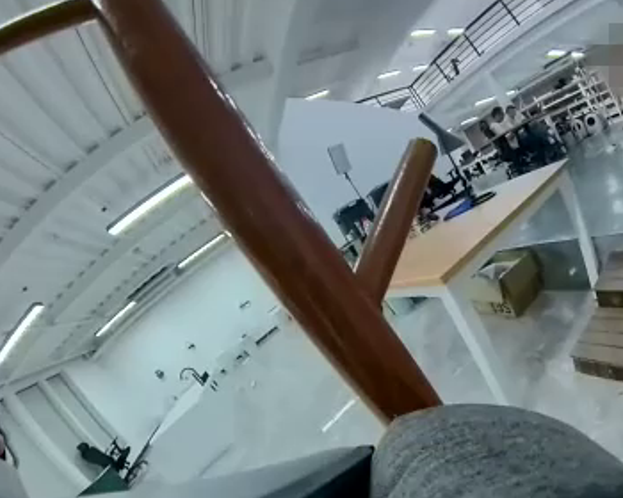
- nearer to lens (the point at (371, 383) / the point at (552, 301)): the point at (371, 383)
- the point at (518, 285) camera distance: 1.25m
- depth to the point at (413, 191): 0.13m
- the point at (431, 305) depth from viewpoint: 2.27m
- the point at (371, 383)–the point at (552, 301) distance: 1.69m
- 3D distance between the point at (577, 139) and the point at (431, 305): 3.99m
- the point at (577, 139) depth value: 3.05m
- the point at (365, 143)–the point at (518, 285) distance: 3.31m
